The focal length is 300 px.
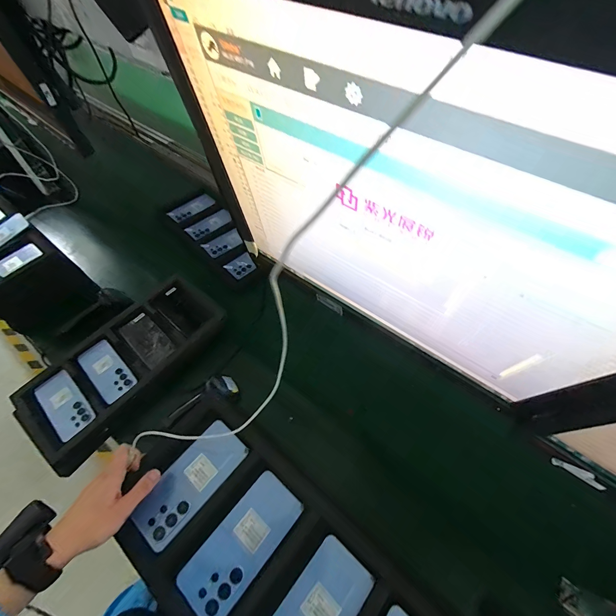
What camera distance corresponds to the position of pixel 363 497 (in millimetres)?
442

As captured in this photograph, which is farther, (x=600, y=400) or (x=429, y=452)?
(x=429, y=452)

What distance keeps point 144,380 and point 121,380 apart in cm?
6.0

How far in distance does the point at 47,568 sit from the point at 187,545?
14.9cm

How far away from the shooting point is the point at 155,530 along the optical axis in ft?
1.375

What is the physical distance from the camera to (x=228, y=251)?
3.289 ft

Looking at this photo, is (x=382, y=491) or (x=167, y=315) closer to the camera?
(x=382, y=491)

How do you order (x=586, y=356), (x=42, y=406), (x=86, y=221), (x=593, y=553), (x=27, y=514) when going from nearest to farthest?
(x=586, y=356) → (x=27, y=514) → (x=593, y=553) → (x=42, y=406) → (x=86, y=221)

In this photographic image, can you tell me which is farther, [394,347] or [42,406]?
[42,406]

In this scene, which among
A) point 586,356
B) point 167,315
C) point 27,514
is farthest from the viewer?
point 167,315

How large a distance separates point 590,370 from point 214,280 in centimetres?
92.3

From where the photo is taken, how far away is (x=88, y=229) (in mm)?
1027

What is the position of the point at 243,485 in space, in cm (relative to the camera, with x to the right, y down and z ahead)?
(-9.6, 26.3, 45.0)

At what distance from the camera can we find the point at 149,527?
420mm

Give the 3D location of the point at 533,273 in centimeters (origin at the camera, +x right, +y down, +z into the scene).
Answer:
(13.8, -2.1, 18.5)

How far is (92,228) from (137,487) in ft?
3.117

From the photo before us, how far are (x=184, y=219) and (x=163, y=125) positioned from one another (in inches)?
12.49

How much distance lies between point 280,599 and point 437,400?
335mm

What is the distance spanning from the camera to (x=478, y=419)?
43.8 centimetres

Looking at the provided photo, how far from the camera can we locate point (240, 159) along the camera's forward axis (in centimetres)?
26.6

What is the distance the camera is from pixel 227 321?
80.0cm

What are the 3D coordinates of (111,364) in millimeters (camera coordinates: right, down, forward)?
(-486, 140, 748)

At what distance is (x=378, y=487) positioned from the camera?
44.9cm
